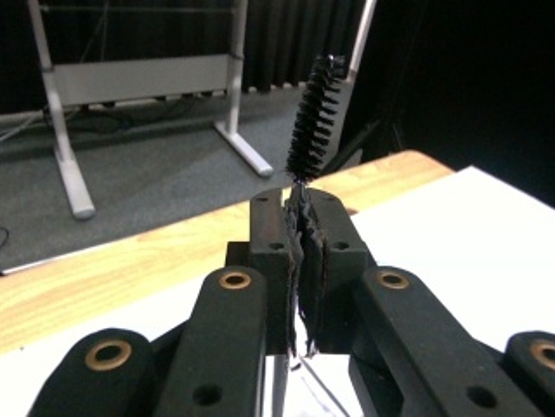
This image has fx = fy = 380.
Q1. Any idea how far the thin brush located at (314, 113) is from point (458, 117)? A rough figure will do.
A1. approx 1.3 metres

Q2. What depth does the camera see point (0, 19) at? A rough figure will do.
A2. Point (0, 19) sits about 1.5 metres away.

Q3. Which is at less depth: the thin brush located at (314, 113) or point (52, 82)?
A3. Pretty sure it's the thin brush located at (314, 113).

Q4. Which is the more faraway one, point (476, 79) or point (547, 270)?
A4. Probably point (476, 79).

Q5. Is distance camera to point (330, 37) smaller than 3.4 metres? Write 1 for yes and 0 for no.
A5. 1

